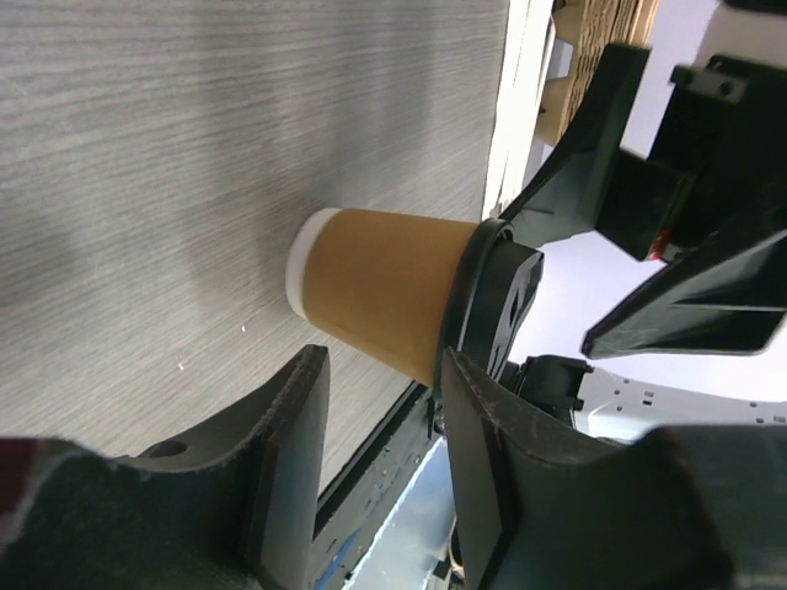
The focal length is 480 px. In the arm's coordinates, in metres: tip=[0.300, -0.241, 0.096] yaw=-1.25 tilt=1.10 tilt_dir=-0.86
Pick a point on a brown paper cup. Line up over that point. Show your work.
Brown paper cup: at (370, 273)
Spot straight below the gripper: (188, 291)
Error right in the picture ≈ 0.060 m
Error up in the picture ≈ -0.008 m, after correcting for the viewing angle (in raw pixels, the point is above the landing spot)
Picture right, in the arm's axes = (cos(yaw), sin(yaw)) = (cos(-1.25), sin(-1.25)) = (0.315, -0.949)
Picture up, in the arm's axes = (-sin(yaw), cos(yaw)) = (0.949, 0.315)
Move = error right · picture right + error up · picture up = 0.060 · (0.315, -0.949) + (-0.008) · (0.949, 0.315) = (0.011, -0.059) m
Goal = tip + move = (0.300, -0.241) + (0.011, -0.059) = (0.311, -0.300) m
Distance to move = √(0.011² + (-0.059)²) = 0.060 m
Lined up before moving (within 0.02 m)? 0.060 ≥ 0.02, so no
